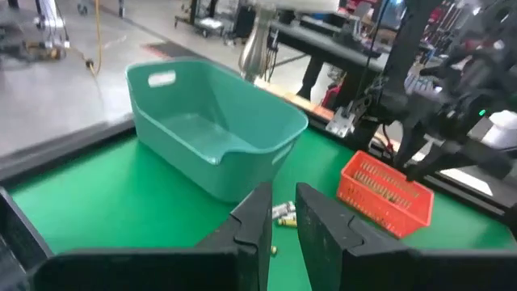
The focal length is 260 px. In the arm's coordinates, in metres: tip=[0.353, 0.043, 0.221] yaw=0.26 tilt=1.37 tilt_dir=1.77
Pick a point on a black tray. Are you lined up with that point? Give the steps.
Black tray: pixel (26, 251)
Where the gripper would land if lowered vertically: below the picture
Gap right in the picture ≈ -0.179 m
Gap up in the picture ≈ 0.069 m
Picture right, in the arm's axes = (cos(yaw), sin(yaw)) = (cos(0.26), sin(0.26)) = (0.966, 0.257)
Picture up, in the arm's axes = (-sin(yaw), cos(yaw)) = (-0.257, 0.966)
Move = gap right · picture right + gap up · picture up = -0.179 · (0.966, 0.257) + 0.069 · (-0.257, 0.966) = (-0.191, 0.021) m
New position = tip + move = (0.353, 0.043) + (-0.191, 0.021) = (0.162, 0.064) m
Distance to move = √((-0.191)² + 0.021²) = 0.192 m
Lined up (within 0.02 m)? 0.192 ≥ 0.02, so no
